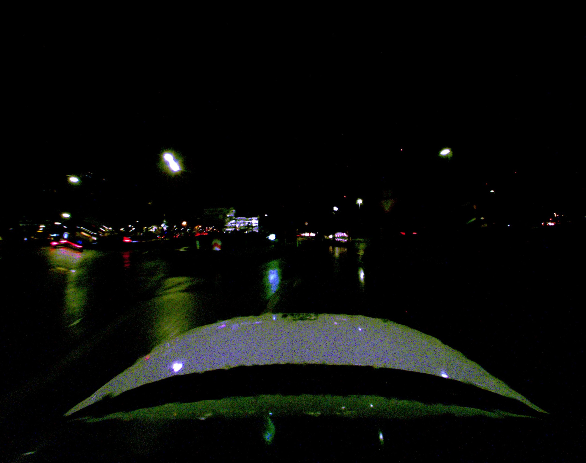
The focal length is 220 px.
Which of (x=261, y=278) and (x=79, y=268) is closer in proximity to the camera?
(x=261, y=278)

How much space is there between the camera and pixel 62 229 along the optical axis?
1282 inches

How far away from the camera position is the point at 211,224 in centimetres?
1291

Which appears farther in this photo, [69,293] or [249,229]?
[249,229]

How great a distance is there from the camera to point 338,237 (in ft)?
97.9

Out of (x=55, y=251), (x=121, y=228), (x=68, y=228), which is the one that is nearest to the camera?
(x=55, y=251)

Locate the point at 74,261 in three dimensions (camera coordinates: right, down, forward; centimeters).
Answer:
(-3384, 460, 3325)

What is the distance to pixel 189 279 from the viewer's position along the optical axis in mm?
7186

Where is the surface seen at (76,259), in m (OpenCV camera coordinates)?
(-33.69, 4.46, 33.49)

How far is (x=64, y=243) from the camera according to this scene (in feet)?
99.2

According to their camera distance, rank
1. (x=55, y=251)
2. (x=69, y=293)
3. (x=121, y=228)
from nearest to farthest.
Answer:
(x=69, y=293) < (x=55, y=251) < (x=121, y=228)

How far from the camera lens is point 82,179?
33.6 metres

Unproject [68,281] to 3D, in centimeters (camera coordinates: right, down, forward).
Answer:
(-758, 167, 728)

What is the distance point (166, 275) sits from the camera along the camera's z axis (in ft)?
26.9

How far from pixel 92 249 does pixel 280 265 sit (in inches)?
1590

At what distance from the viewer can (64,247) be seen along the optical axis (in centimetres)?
3013

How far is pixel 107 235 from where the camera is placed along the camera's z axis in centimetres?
3610

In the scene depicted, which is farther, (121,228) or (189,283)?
(121,228)

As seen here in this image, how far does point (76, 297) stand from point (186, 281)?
8.16 ft

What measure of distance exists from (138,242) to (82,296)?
22888mm

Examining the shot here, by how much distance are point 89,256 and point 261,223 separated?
27.6 m

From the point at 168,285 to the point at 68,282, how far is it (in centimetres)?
377

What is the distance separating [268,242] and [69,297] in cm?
2321
